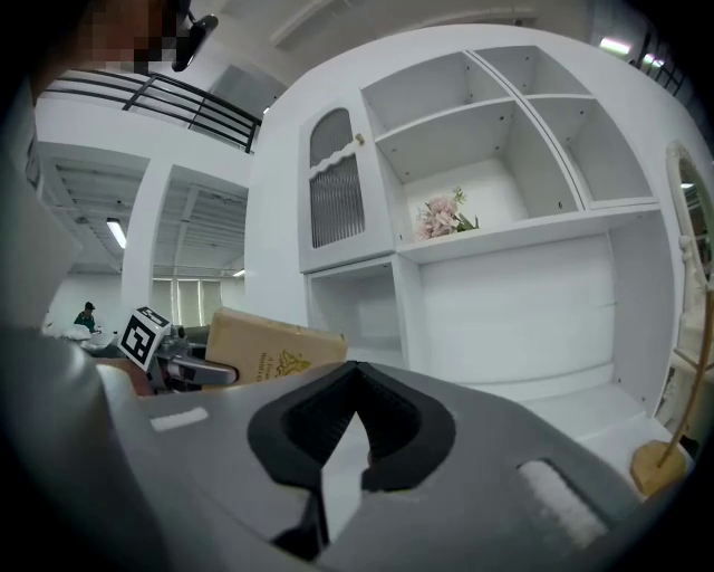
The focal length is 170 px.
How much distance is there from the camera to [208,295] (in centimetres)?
476.3

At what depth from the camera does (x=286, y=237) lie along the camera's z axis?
951 mm

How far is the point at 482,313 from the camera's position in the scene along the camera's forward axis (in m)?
0.434

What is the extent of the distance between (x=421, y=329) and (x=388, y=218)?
31.0cm

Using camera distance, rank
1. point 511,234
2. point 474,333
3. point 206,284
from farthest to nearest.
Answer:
1. point 206,284
2. point 474,333
3. point 511,234

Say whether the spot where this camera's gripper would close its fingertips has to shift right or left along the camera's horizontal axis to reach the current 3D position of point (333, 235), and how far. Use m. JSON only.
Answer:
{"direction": "left", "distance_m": 0.057}

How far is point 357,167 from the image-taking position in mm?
382

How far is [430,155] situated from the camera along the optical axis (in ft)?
1.338

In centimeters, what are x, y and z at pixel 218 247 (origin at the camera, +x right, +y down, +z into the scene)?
(-311.9, -78.4, 309.7)

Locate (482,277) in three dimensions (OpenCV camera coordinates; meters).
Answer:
(0.372, -0.015, 0.436)

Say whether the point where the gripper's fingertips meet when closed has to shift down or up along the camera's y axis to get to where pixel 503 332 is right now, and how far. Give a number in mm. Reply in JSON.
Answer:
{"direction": "down", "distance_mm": 94}

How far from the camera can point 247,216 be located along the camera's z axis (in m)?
1.334

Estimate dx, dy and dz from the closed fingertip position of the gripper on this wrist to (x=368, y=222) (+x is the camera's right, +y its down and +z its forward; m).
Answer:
(0.031, -0.185, 0.253)

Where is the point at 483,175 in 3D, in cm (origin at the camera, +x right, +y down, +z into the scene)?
(40.1, -33.9, 40.9)

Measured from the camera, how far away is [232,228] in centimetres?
249.1

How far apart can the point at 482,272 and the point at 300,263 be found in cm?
54.3

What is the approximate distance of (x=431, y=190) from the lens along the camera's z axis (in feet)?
1.657

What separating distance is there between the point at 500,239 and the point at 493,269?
0.170 metres

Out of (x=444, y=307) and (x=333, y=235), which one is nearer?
(x=333, y=235)

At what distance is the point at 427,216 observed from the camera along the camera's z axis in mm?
354

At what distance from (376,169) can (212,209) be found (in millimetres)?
2658

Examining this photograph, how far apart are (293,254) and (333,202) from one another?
0.557 metres

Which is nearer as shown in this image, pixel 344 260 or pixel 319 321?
pixel 344 260

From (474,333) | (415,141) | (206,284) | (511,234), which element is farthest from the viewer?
(206,284)

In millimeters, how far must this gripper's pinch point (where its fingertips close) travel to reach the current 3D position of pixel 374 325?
541

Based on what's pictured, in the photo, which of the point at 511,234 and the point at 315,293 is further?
the point at 315,293

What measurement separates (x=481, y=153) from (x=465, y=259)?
0.342 metres
